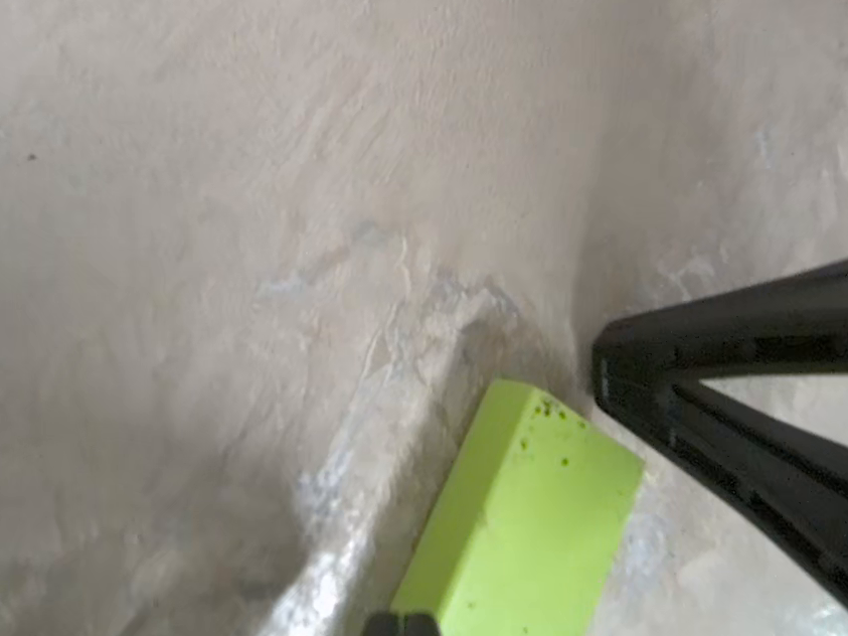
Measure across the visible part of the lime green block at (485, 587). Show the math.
True size ≈ 3.1 cm
Opposite edges: (412, 560), (587, 626)
Size in the image = √((587 - 412)² + (626 - 560)²) = 187 px
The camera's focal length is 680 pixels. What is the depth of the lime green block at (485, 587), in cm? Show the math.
Depth = focal length × true size / size in the image = 680 × 3.1 / 187 = 11.3 cm
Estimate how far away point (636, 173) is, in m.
0.15
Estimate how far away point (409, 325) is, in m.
0.12
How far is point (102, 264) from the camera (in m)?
0.10
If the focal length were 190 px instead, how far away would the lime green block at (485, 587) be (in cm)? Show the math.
Depth = focal length × true size / size in the image = 190 × 3.1 / 187 = 3.1 cm
